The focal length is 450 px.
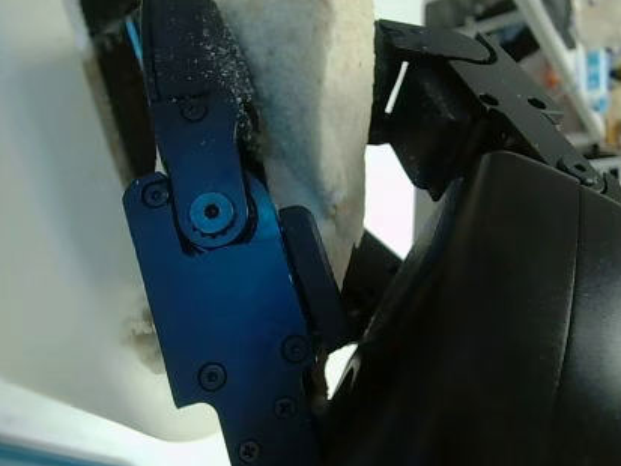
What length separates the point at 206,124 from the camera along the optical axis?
0.076 metres

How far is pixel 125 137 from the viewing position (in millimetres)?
151

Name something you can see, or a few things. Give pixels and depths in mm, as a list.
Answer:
- bread (305, 66): 86 mm

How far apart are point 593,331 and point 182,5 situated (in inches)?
3.21

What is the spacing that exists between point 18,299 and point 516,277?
7.04 inches

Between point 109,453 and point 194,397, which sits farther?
point 109,453

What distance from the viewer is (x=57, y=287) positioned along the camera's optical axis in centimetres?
14.5

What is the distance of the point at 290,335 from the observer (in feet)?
0.232

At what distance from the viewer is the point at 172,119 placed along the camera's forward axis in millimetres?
76

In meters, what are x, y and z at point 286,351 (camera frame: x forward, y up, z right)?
(0.070, -0.019, -0.004)

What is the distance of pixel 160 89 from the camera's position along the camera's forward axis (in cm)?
7.7

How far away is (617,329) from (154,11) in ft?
0.285

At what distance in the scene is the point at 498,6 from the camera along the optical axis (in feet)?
9.710

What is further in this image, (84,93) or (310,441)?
(84,93)

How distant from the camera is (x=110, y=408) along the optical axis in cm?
15.3

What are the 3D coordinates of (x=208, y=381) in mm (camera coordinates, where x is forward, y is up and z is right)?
(70, -23, -16)

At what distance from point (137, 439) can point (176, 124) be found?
28.8 centimetres

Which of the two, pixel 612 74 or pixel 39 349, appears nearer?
pixel 39 349
